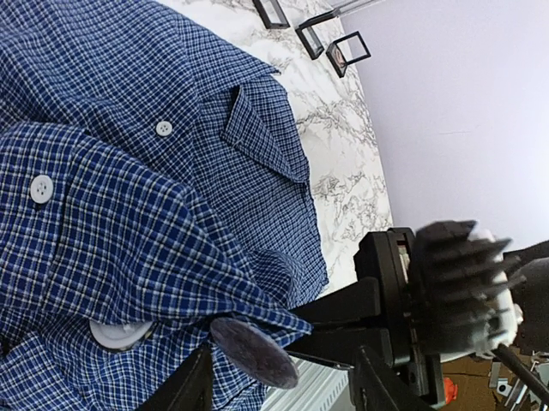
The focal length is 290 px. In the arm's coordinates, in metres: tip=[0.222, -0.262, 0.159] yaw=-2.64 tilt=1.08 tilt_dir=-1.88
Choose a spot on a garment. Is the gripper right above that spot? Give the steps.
Garment: at (176, 230)
Going straight down, the gripper lands at: (124, 315)
Offset right in the image ~ -0.016 m, ignoring height (the point only appears right of the landing spot because of the viewpoint)
Offset up in the image ~ 0.050 m
Image right, in the arm's axes = (cos(yaw), sin(yaw)) = (cos(-2.64), sin(-2.64)) = (-0.877, -0.481)
Image up, in the arm's axes = (-sin(yaw), cos(yaw)) = (0.481, -0.877)
Move = offset right * image right + offset up * image up = -0.016 * (-0.877, -0.481) + 0.050 * (0.481, -0.877) = (0.038, -0.036) m
Target = tip + move = (0.222, -0.262) + (0.038, -0.036) = (0.260, -0.298) m
Distance to move = sqrt(0.038**2 + (-0.036)**2) = 0.052 m
Lined up (within 0.02 m)? 0.052 >= 0.02, so no
